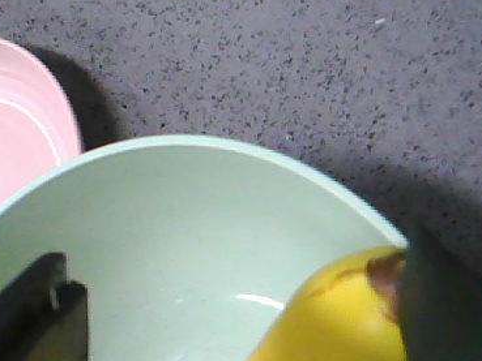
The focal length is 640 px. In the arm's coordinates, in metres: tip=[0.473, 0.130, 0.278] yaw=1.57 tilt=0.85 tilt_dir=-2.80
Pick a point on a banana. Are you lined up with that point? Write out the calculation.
Banana: at (336, 357)
Spot straight below the gripper: (303, 321)
Offset right in the picture ≈ 0.007 m
Offset up in the picture ≈ -0.008 m
Picture right, in the arm's axes = (cos(yaw), sin(yaw)) = (cos(1.57), sin(1.57)) = (0.001, 1.000)
Picture up, in the arm's axes = (-sin(yaw), cos(yaw)) = (-1.000, 0.001)
Move = offset right · picture right + offset up · picture up = 0.007 · (0.001, 1.000) + (-0.008) · (-1.000, 0.001) = (0.008, 0.007) m
New position = tip + move = (0.473, 0.130) + (0.008, 0.007) = (0.481, 0.137) m
Distance to move = √(0.008² + 0.007²) = 0.011 m
Lined up (within 0.02 m)? 0.011 < 0.02, so yes
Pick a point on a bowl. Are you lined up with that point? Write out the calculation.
Bowl: at (163, 213)
Spot straight below the gripper: (303, 321)
Offset right in the picture ≈ -0.061 m
Offset up in the picture ≈ 0.046 m
Picture right, in the arm's axes = (cos(yaw), sin(yaw)) = (cos(1.57), sin(1.57)) = (0.001, 1.000)
Picture up, in the arm's axes = (-sin(yaw), cos(yaw)) = (-1.000, 0.001)
Move = offset right · picture right + offset up · picture up = -0.061 · (0.001, 1.000) + 0.046 · (-1.000, 0.001) = (-0.046, -0.061) m
New position = tip + move = (0.473, 0.130) + (-0.046, -0.061) = (0.427, 0.069) m
Distance to move = √((-0.046)² + (-0.061)²) = 0.076 m
Lined up (within 0.02 m)? 0.076 ≥ 0.02, so no
